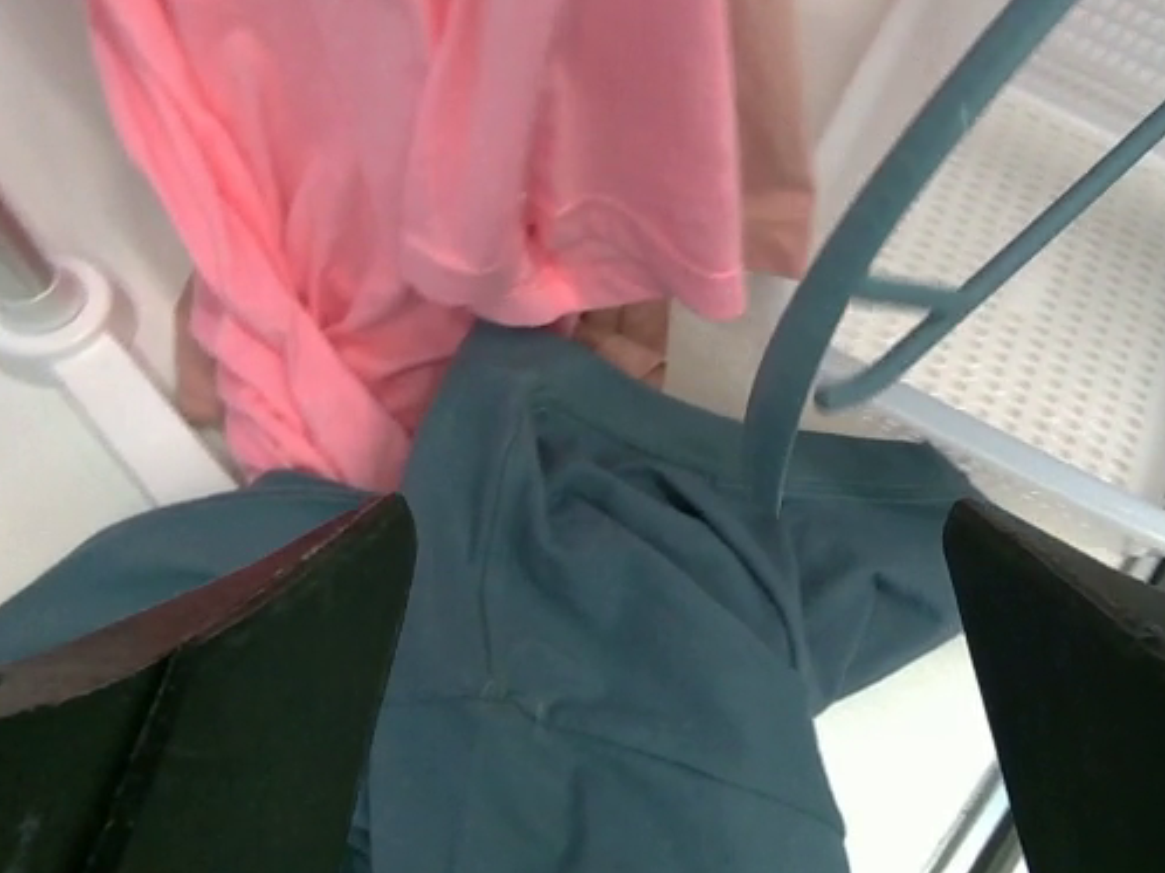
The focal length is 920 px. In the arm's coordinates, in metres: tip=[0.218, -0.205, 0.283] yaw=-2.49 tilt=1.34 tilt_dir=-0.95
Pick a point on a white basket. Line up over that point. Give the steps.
White basket: pixel (1159, 392)
Going straight down, the gripper lands at: (605, 717)
Offset right in the image ~ 0.301 m
Offset up in the image ~ 0.188 m
Image right, in the arm's axes = (cos(yaw), sin(yaw)) = (cos(-2.49), sin(-2.49)) = (-0.795, -0.606)
Image up, in the arm's axes = (-sin(yaw), cos(yaw)) = (0.606, -0.795)
Move = offset right * image right + offset up * image up = 0.301 * (-0.795, -0.606) + 0.188 * (0.606, -0.795) = (-0.125, -0.332) m
Goal = tip + move = (0.218, -0.205) + (-0.125, -0.332) = (0.093, -0.537) m
Length of the move = sqrt((-0.125)**2 + (-0.332)**2) = 0.355 m
Already lined up (within 0.02 m)? 0.355 >= 0.02, so no
